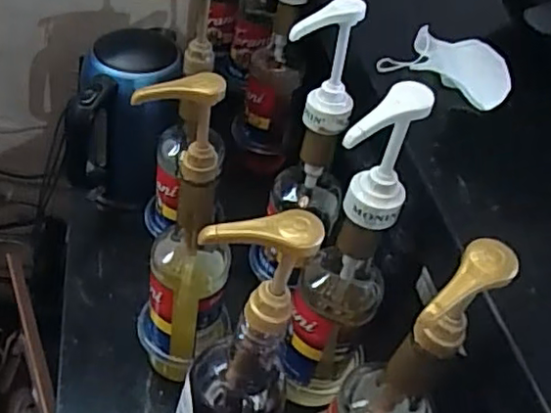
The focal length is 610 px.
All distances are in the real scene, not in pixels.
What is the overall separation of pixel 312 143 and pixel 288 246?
0.299m

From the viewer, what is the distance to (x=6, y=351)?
145.1cm

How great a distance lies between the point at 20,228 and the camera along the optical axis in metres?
1.295

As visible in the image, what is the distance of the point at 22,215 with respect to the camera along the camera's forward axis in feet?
4.216

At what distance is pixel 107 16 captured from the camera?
1.062 meters

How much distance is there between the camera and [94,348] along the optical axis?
0.701 meters

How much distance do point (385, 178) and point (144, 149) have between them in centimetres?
37.2

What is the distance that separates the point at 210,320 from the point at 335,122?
23.0 centimetres

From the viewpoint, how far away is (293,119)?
3.031 ft

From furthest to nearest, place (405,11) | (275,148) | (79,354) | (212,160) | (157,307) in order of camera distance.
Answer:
(275,148)
(405,11)
(79,354)
(157,307)
(212,160)

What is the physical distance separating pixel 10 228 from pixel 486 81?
40.49 inches

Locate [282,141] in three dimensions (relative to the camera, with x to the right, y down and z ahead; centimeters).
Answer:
(0.8, -9.9, 95.0)

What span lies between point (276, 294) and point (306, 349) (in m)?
0.240

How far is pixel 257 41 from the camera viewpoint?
3.251 ft

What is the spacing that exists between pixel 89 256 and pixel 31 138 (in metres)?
0.460

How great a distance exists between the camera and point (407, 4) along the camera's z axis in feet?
2.818

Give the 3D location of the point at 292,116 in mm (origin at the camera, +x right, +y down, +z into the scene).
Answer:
(22, -132, 920)

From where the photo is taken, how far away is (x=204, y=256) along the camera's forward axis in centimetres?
61.2

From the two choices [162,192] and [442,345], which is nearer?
[442,345]

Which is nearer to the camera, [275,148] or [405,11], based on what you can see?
[405,11]

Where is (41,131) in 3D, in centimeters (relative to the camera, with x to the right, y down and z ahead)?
(-47.8, -15.4, 120.5)

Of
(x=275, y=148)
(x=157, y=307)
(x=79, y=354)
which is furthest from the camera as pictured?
(x=275, y=148)
